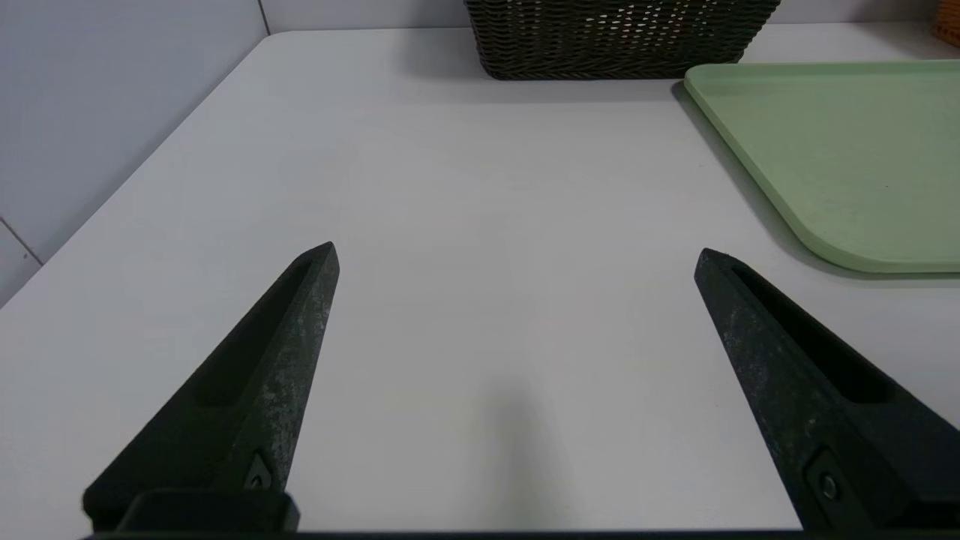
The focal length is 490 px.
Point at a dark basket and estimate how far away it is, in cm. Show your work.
Location: (544, 38)
Edge pixels: (476, 39), (751, 39)
Apparent span = 751 − 476 = 275 px
Physical span ≈ 24.1 cm
Distance = focal length × physical span ÷ apparent span = 490 × 24.1 ÷ 275 = 42.9 cm
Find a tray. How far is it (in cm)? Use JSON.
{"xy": [838, 130], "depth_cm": 35.9}
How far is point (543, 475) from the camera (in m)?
0.18
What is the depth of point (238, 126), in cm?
39.4
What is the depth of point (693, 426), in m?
0.19
